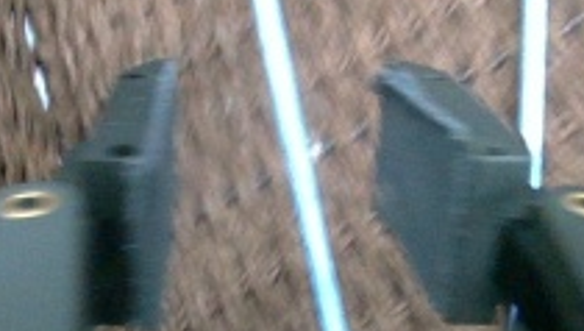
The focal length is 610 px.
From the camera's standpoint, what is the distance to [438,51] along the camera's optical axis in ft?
0.63

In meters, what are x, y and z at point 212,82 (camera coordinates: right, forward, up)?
(-0.026, 0.197, 0.027)

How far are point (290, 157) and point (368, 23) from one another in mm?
50

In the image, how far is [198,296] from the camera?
0.18 metres

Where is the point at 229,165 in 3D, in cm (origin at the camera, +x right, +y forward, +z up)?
(-2.0, 18.9, 0.0)

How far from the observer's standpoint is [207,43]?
201mm

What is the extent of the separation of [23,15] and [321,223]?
12.7 cm

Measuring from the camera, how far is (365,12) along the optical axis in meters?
0.20

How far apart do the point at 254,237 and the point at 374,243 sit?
3.5 centimetres

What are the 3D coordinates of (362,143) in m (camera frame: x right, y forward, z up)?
(0.021, 0.187, 0.007)

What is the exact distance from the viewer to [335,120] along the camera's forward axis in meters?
0.19

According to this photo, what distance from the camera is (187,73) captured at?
0.653 feet

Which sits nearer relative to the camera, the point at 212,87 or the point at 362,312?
the point at 362,312

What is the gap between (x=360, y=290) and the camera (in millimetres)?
176

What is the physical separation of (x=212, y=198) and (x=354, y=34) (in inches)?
2.73

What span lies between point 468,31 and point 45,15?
14.4cm

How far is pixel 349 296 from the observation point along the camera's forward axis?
0.578 ft

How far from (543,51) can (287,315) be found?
4.34 inches

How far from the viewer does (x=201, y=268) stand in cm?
18.3
